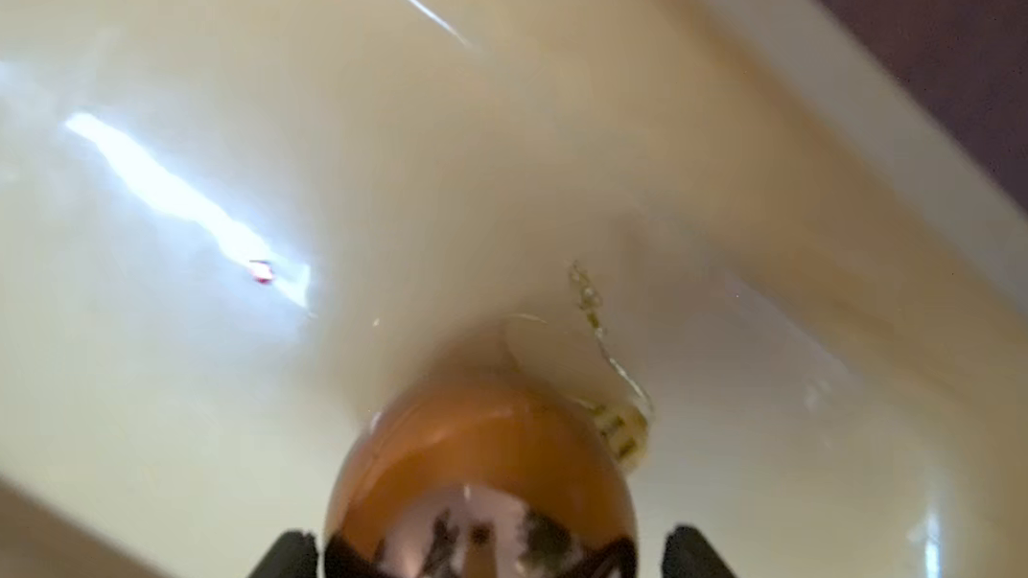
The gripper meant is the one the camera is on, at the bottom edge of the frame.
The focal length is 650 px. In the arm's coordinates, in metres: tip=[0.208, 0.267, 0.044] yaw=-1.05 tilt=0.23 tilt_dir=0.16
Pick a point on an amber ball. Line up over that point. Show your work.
Amber ball: pixel (480, 564)
Going straight down, the gripper lands at: (499, 570)
Gap right in the picture ≈ -0.003 m
Gap up in the picture ≈ 0.010 m
Picture right, in the arm's axes = (cos(yaw), sin(yaw)) = (cos(-1.05), sin(-1.05)) = (0.498, -0.867)
Picture up, in the arm's axes = (-sin(yaw), cos(yaw)) = (0.867, 0.498)
Move = gap right × picture right + gap up × picture up = -0.003 × (0.498, -0.867) + 0.010 × (0.867, 0.498) = (0.007, 0.008) m
New position = tip + move = (0.208, 0.267) + (0.007, 0.008) = (0.215, 0.275) m
Distance to move = √(0.007² + 0.008²) = 0.011 m
Lined up already (within 0.02 m)? 0.011 < 0.02, so yes
